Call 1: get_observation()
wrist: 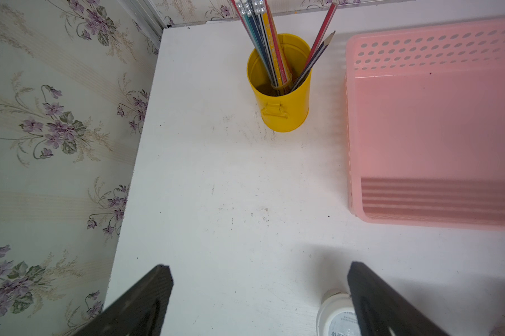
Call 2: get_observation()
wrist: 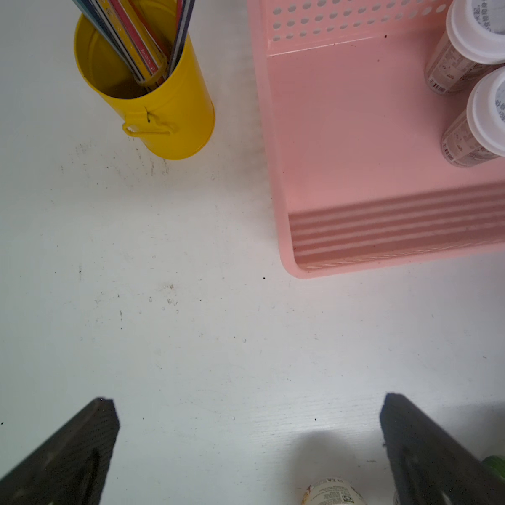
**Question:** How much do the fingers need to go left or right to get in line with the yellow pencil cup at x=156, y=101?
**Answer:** Left 7.3 centimeters.

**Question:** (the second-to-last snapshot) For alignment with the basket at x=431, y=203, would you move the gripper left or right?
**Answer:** Right.

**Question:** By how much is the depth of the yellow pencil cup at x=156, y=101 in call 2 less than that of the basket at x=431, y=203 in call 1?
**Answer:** 6.0 centimeters.

